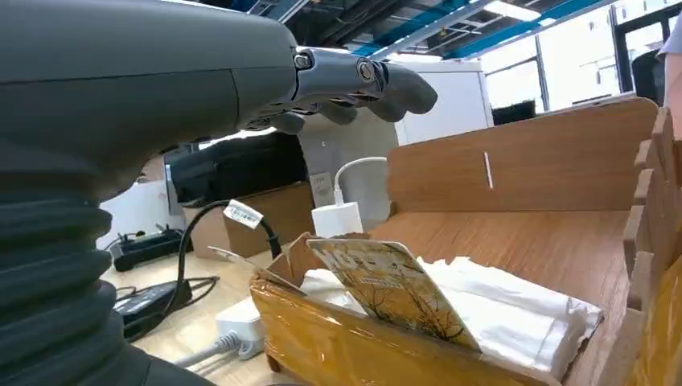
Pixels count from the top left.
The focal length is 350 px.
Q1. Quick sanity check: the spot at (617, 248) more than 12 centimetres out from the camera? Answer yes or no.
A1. yes

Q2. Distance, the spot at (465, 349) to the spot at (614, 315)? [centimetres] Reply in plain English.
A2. The spot at (614, 315) lies at a distance from the spot at (465, 349) of about 7.8 centimetres.

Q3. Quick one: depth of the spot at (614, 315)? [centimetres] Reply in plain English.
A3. The camera sees the spot at (614, 315) at a depth of 14.4 centimetres.

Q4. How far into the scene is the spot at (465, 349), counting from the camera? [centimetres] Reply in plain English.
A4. From the viewpoint of this photo, the spot at (465, 349) is 11.5 centimetres away.

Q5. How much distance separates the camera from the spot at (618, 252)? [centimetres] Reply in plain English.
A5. The spot at (618, 252) appears at a camera distance of 17.5 centimetres.

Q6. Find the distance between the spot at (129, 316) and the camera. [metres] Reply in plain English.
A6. Relative to the camera, the spot at (129, 316) sits at a depth of 0.369 metres.

